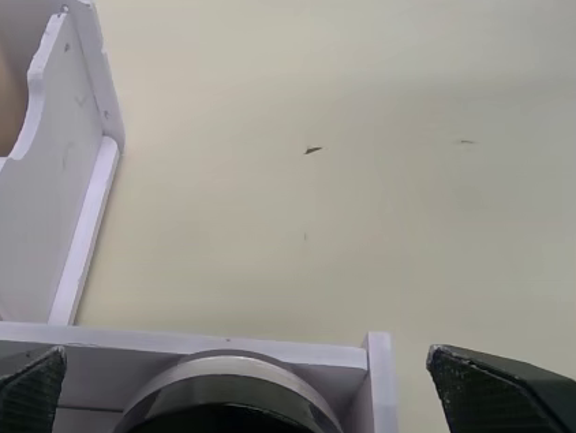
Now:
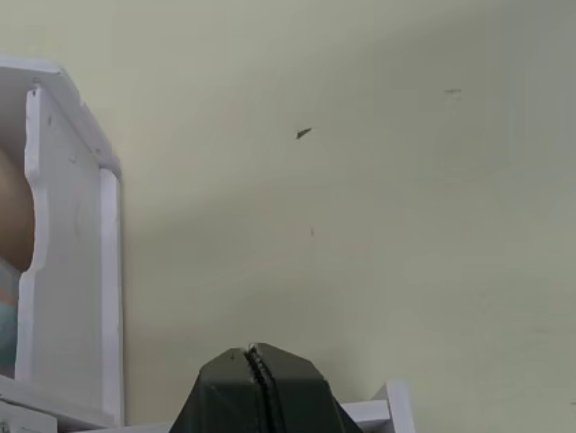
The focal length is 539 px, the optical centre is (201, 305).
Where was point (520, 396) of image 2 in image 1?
hidden
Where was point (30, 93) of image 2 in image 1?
[55, 15]
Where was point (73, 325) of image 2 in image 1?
[30, 240]
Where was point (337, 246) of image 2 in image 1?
[327, 254]
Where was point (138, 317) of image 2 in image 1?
[102, 285]
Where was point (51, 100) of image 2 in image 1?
[73, 30]
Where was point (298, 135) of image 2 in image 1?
[307, 151]
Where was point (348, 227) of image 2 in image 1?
[342, 239]
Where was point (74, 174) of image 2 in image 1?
[77, 113]
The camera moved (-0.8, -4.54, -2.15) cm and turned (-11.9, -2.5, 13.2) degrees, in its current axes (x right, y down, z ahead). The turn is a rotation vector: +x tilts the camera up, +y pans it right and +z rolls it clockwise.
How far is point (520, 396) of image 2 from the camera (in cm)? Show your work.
Same point in image 1: hidden, so can't triangulate
Depth by eye ≈ 17.3 cm
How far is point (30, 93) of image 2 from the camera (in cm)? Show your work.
Same point in image 1: (55, 15)
Lens distortion: small
With the camera's turn undone = (55, 15) rotated by (11.9, 2.5, -13.2) degrees = (-23, -96)
Parallax in y = -96 - 93 = -189 px
Pixels from centre = -96 - 305 = -401 px
Depth = (focal length × move down - pixels from centre × move ahead) / parallax = (539 × (-4.54) - (-401) × (-2.15)) / (-189) = (-2447.06 - 862.15) / (-189) = -3309.21 / (-189) = 17.5 cm
